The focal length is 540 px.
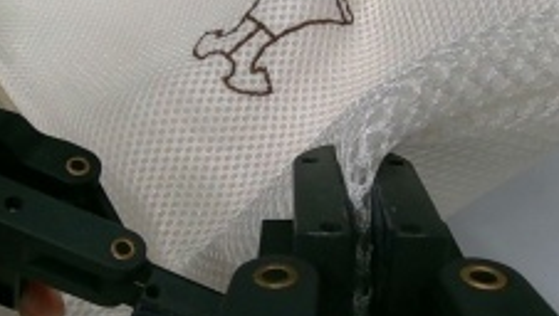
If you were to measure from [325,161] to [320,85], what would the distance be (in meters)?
0.132

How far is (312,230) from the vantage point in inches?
3.09

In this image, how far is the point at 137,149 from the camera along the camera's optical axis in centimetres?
23.0

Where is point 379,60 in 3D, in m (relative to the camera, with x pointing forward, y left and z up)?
(0.231, -0.043, 0.042)

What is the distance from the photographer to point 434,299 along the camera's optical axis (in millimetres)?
70

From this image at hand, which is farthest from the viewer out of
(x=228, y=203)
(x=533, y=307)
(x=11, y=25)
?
(x=11, y=25)

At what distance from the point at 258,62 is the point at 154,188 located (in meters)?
0.071

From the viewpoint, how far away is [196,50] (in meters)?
0.251

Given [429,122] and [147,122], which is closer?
[429,122]

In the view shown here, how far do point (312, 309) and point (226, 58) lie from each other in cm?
19.2

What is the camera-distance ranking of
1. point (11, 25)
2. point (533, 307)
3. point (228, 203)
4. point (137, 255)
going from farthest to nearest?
1. point (11, 25)
2. point (228, 203)
3. point (137, 255)
4. point (533, 307)

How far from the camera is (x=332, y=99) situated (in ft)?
0.749

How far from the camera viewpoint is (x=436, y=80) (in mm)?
116

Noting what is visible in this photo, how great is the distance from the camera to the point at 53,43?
0.920 feet

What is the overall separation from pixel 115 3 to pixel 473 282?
262 millimetres

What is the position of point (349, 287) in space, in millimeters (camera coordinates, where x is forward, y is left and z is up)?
(80, -11, -20)

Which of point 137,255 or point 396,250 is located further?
point 137,255

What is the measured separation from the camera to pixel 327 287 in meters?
0.080

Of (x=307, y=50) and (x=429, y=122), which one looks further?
(x=307, y=50)

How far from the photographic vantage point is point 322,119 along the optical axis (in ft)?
0.735

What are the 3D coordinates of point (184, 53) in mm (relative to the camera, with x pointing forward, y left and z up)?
(253, 44, 49)

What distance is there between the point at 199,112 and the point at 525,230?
0.138 meters

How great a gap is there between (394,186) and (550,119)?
0.226 ft
